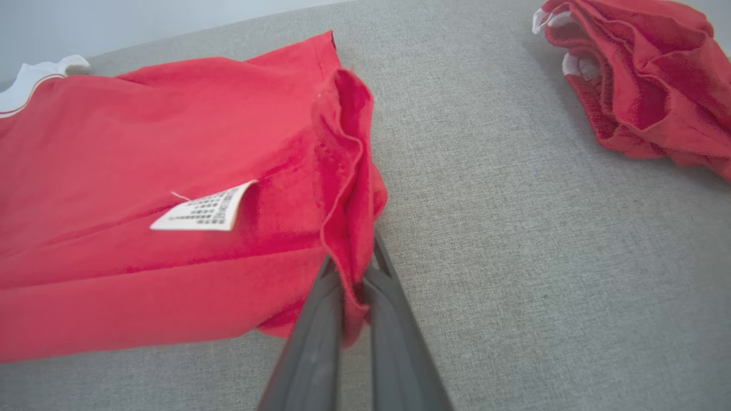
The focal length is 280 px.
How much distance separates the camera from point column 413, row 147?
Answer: Around 18.5 centimetres.
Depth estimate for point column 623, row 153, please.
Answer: 17.7 centimetres.
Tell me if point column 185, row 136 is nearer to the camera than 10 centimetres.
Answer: no
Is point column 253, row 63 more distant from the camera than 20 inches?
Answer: no
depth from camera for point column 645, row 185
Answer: It's about 16.7 centimetres away.
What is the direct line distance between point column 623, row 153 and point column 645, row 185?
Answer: It comes to 2.4 centimetres.
